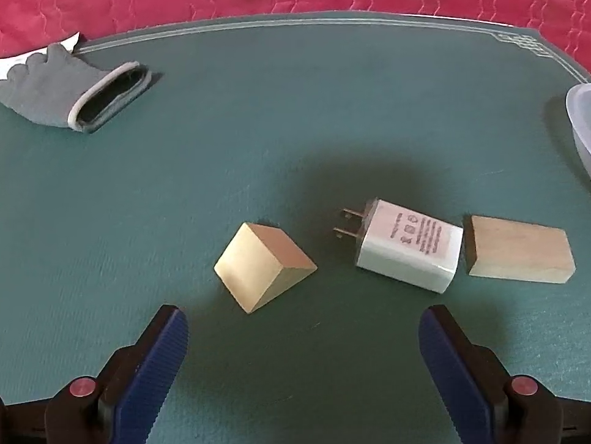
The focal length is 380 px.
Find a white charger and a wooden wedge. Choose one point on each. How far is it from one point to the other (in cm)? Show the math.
White charger: pixel (409, 244), depth ≈ 15.5 cm
Wooden wedge: pixel (263, 266), depth ≈ 15.5 cm
Gap in the image plane ≈ 6.2 cm
Depth gap = 15.5 - 15.5 = 0.0 cm
Straight-line distance = sqrt(gap in the image plane^2 + depth gap^2) = sqrt(6.2^2 + 0.0^2) = 6.2 cm
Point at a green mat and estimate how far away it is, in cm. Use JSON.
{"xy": [58, 242], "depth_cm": 17.8}
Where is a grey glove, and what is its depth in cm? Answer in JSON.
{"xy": [74, 87], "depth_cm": 26.6}
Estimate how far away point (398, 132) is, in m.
0.25
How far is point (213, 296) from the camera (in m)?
0.16
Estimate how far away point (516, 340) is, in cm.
14.4
